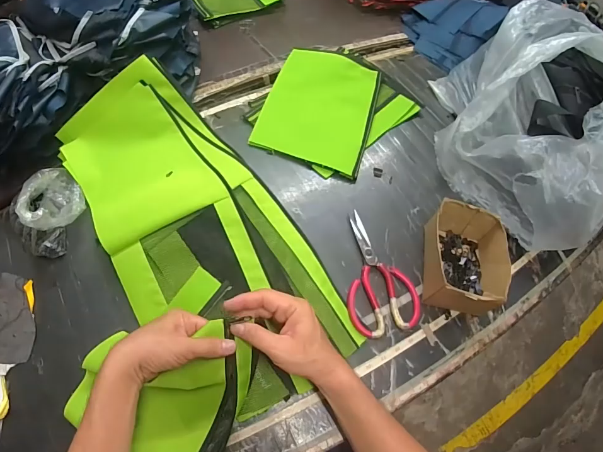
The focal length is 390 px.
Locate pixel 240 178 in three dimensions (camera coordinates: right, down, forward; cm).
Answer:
(-8.9, -7.1, 56.5)

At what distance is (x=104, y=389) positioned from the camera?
341 millimetres

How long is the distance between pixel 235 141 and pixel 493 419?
126.2cm

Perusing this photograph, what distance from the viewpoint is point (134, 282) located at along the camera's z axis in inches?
19.29

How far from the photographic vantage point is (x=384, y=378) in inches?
19.66

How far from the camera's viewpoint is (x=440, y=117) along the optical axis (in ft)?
2.440

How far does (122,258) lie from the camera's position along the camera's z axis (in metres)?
0.497

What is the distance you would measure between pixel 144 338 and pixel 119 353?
0.034 m

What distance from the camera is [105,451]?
1.019 feet

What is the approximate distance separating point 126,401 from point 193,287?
186mm

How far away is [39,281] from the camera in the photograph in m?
0.499

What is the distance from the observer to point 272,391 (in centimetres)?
46.7

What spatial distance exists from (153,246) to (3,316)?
0.270 meters

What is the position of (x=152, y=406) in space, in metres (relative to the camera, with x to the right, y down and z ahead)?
(-0.191, 0.238, 0.439)

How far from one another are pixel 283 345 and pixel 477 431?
1.131 m

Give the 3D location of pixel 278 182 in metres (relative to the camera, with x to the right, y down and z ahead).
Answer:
(-0.036, -0.071, 0.628)

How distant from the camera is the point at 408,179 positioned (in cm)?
66.1
